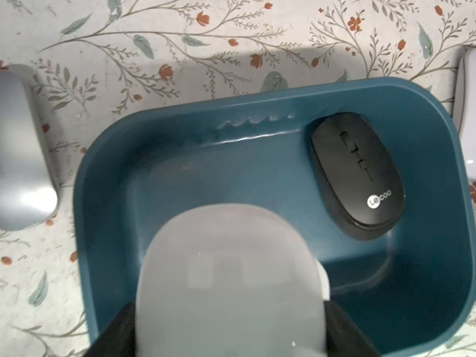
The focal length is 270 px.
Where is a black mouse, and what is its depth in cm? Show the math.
Location: (356, 174)
Opposite edges: (318, 190), (392, 161)
Apparent span = sqrt((392 - 318)^2 + (190 - 161)^2) = 79 px
Physical span: about 6.0 cm
Distance = focal length * physical span / apparent span = 270 * 6.0 / 79 = 20.5 cm
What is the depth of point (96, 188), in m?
0.170
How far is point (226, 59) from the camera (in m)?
0.231
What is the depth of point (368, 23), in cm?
24.5
